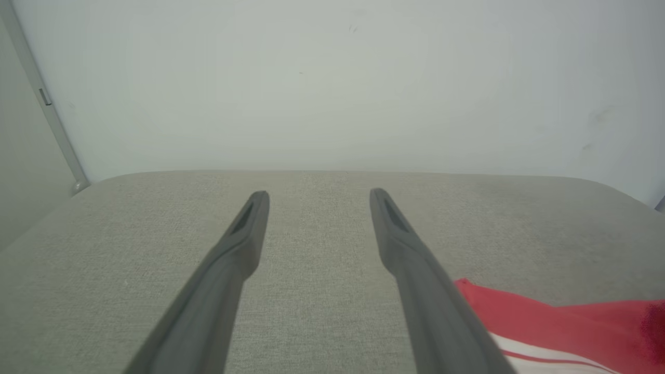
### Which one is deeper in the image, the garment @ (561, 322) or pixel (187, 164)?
pixel (187, 164)

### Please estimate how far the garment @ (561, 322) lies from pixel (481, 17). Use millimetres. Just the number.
589

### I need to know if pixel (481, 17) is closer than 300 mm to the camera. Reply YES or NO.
NO

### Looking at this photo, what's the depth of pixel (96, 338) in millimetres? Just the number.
205

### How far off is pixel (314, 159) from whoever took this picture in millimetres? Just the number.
670

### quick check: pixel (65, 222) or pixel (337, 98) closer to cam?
pixel (65, 222)

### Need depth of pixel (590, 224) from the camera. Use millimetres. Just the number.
380

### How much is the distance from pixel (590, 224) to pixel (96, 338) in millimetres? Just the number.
632

